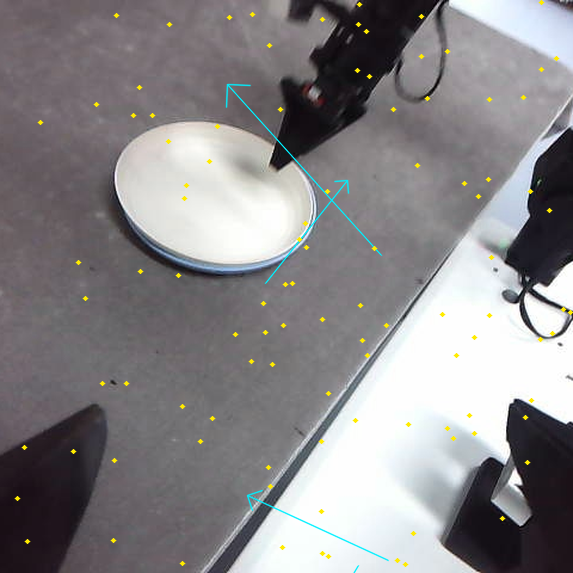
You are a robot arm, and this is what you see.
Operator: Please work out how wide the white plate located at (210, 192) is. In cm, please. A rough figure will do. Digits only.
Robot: 20
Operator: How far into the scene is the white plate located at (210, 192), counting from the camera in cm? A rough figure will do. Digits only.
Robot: 59
